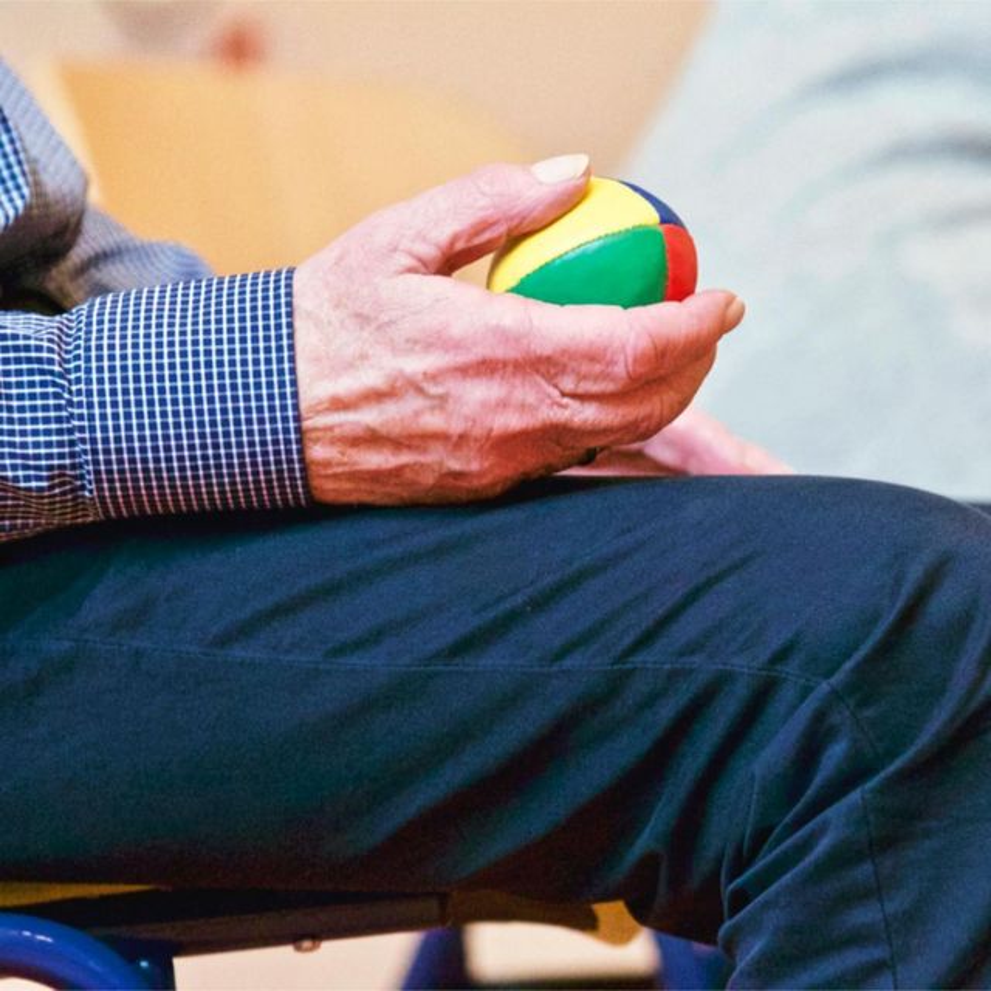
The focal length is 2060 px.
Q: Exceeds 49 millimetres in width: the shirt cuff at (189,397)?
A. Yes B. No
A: A
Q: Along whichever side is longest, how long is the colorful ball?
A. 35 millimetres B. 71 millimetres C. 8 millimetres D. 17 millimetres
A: B
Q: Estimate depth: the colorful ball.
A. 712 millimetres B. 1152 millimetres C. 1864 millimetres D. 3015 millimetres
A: A
